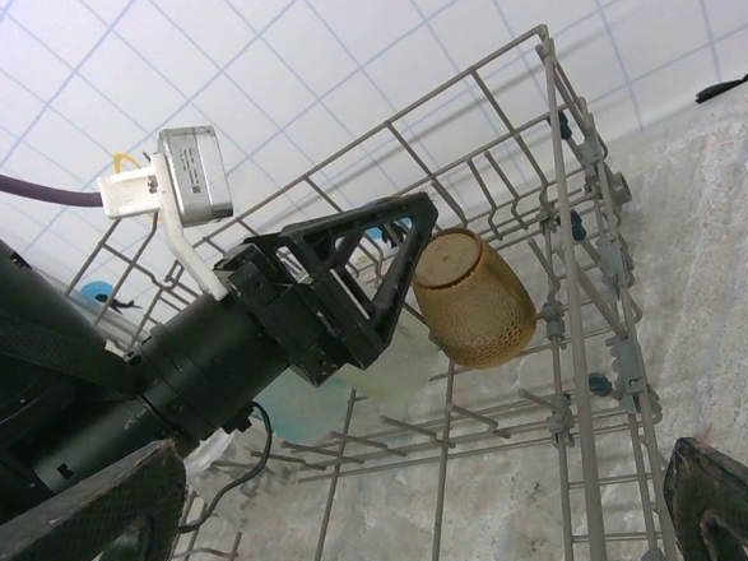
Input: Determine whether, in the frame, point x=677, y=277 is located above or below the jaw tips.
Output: Point x=677, y=277 appears above the jaw tips in the frame.
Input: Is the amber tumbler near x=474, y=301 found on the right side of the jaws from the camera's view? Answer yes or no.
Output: Yes.
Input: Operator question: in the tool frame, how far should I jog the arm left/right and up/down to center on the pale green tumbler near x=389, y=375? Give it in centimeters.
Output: The gripper should go 2 cm left and 16 cm down.
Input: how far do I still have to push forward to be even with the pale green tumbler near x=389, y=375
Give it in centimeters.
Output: It's 24 cm.
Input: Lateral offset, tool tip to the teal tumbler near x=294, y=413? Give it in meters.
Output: Roughly 0.10 m left.
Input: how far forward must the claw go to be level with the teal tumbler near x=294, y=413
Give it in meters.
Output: Roughly 0.25 m ahead of the tips.
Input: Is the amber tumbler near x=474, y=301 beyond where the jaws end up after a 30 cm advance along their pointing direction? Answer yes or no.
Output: No.
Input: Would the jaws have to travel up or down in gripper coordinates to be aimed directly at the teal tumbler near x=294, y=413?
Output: In the tool frame, the vertical direction toward the teal tumbler near x=294, y=413 is down.
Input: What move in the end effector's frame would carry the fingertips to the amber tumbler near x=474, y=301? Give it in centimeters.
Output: The hand-frame displacement from the fingertips to the amber tumbler near x=474, y=301 is 3 cm right, 7 cm down and 20 cm forward.
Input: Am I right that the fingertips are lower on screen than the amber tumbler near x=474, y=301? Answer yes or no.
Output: Yes.
